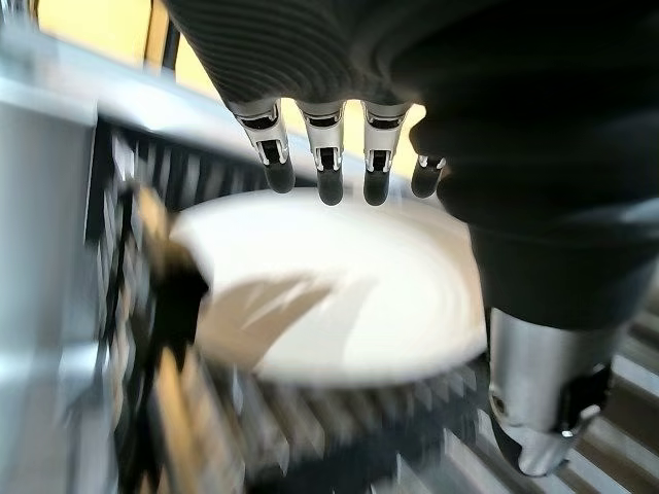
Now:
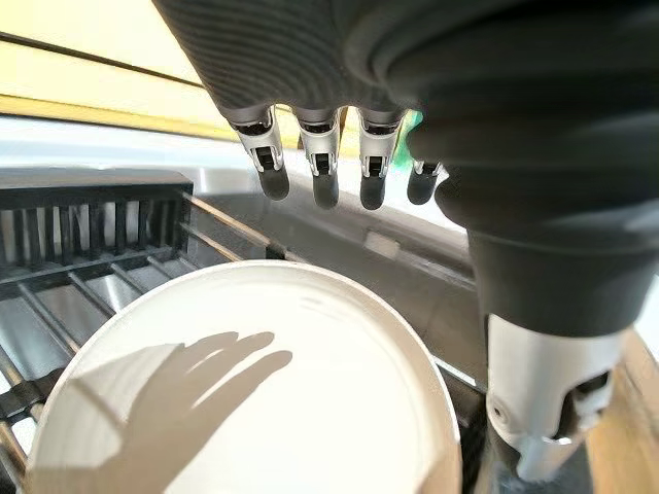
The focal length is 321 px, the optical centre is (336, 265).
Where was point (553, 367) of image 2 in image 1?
on the gripper
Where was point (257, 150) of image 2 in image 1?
on the gripper
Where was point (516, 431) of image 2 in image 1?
on the gripper
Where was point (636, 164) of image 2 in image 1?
on the gripper
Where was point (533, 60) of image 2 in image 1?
on the gripper
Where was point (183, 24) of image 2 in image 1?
on the gripper
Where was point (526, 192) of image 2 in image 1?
on the gripper
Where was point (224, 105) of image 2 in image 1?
on the gripper
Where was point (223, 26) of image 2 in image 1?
on the gripper
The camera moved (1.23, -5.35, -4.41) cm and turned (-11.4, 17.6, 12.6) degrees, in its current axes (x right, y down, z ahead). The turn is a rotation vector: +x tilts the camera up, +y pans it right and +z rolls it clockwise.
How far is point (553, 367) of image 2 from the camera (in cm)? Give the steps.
Same point in image 1: it moves with the camera, so can't triangulate
Estimated depth ≈ 6.6 cm
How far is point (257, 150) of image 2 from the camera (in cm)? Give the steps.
Same point in image 1: it moves with the camera, so can't triangulate
Estimated depth ≈ 14.8 cm
